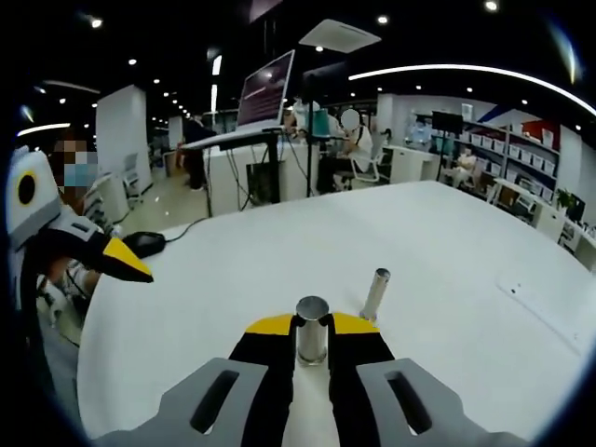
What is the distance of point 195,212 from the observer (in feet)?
7.18

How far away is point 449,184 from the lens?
3.15m

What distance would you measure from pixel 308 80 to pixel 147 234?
1.84 metres

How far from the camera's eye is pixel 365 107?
4.88 metres

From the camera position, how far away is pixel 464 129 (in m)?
3.24

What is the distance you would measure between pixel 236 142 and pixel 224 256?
1.071ft

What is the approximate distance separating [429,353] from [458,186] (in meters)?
4.10

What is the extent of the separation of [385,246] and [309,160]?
160.5cm

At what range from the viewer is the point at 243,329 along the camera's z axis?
165 millimetres

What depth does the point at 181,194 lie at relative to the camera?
2.92 m

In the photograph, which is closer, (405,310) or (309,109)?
(405,310)

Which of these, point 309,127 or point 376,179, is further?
point 376,179

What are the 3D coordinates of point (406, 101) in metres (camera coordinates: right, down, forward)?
(2.823, -3.619, 4.308)

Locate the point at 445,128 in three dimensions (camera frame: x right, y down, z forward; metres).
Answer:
(2.481, -1.786, 2.591)

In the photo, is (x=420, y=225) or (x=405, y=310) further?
(x=420, y=225)

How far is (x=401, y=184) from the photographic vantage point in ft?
2.18

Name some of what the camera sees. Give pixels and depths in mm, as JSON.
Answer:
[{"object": "short upright metal pin", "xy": [312, 342], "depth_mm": 121}]

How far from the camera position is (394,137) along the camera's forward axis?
485.6 centimetres
